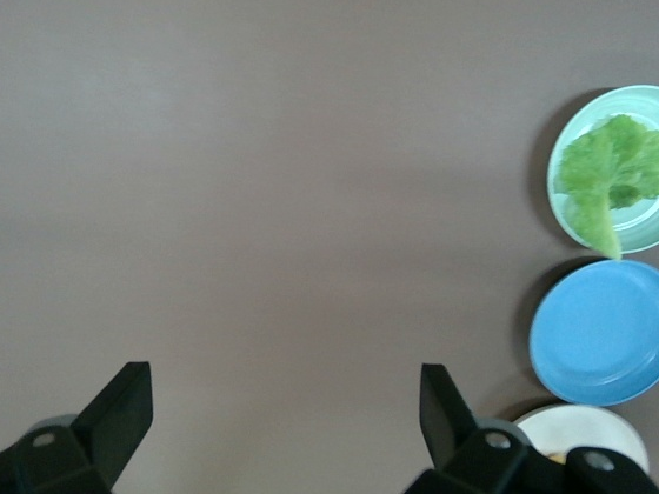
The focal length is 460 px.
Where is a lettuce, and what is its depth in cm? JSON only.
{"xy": [614, 165], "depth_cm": 53.1}
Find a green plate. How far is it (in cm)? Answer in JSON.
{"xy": [644, 224], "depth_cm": 56.2}
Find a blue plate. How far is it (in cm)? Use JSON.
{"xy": [607, 332], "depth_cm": 58.8}
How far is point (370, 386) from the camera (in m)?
0.60
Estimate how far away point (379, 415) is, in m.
0.61
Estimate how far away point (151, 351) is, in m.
0.58
